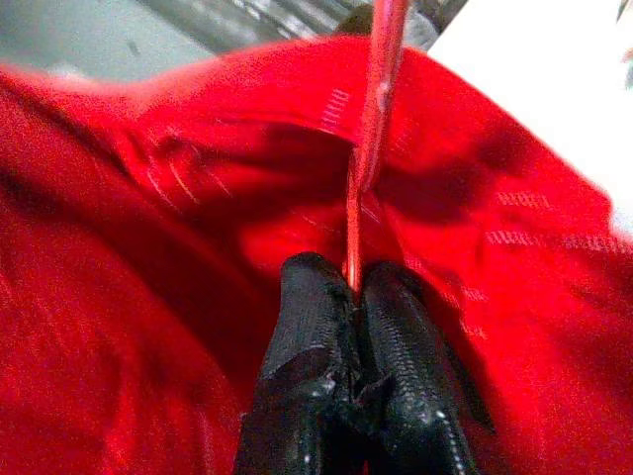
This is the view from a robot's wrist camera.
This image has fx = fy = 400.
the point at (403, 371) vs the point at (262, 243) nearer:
point at (403, 371)
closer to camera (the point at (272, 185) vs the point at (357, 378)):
point at (357, 378)
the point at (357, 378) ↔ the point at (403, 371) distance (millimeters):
7
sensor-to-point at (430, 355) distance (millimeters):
63
